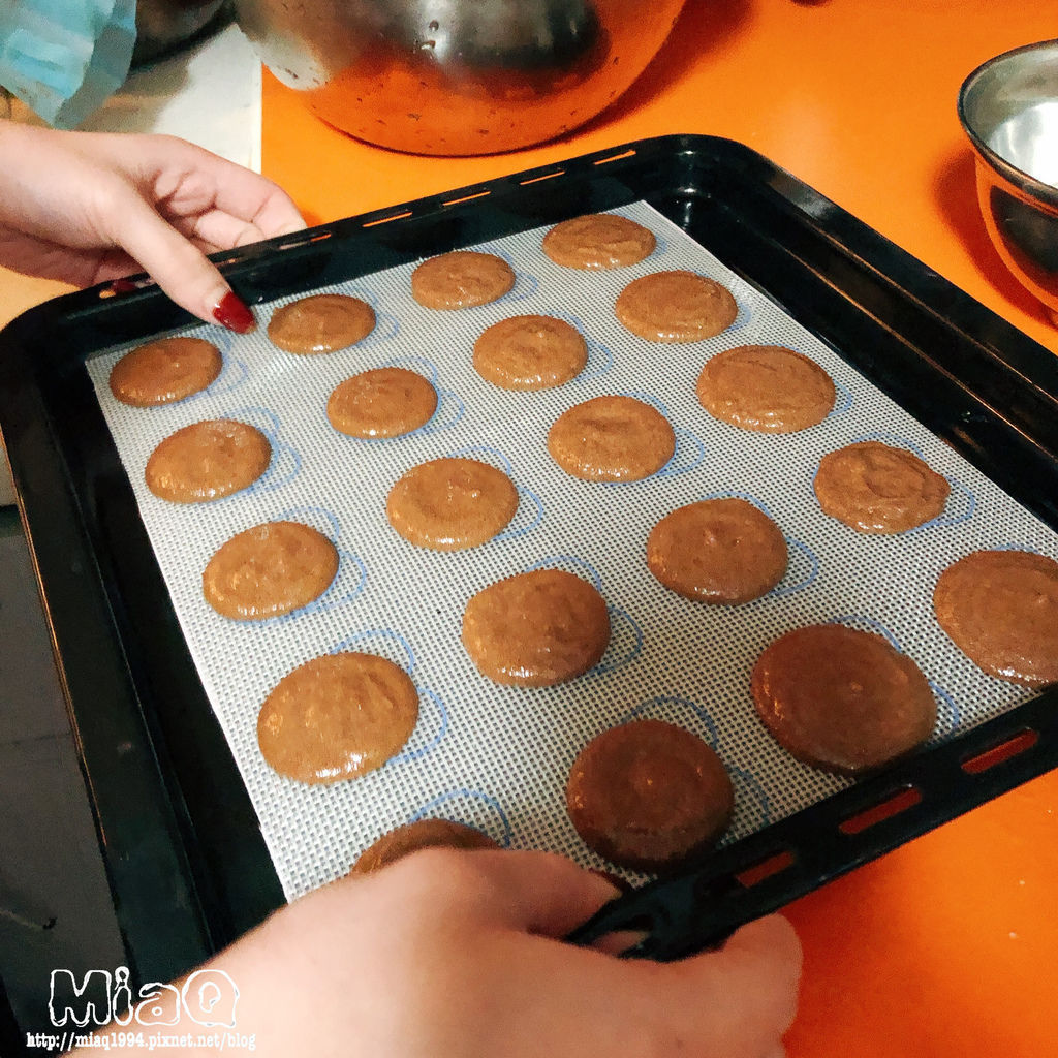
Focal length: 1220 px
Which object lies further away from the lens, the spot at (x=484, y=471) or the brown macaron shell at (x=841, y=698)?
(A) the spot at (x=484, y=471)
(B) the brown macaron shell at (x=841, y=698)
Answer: (A)
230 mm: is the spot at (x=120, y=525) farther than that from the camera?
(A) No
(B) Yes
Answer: (B)
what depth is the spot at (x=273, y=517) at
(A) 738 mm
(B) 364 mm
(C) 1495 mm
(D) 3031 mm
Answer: (B)
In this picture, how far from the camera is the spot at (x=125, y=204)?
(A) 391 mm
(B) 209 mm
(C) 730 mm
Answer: (A)
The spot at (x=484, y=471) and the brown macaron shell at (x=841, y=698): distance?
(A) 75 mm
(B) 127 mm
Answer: (B)
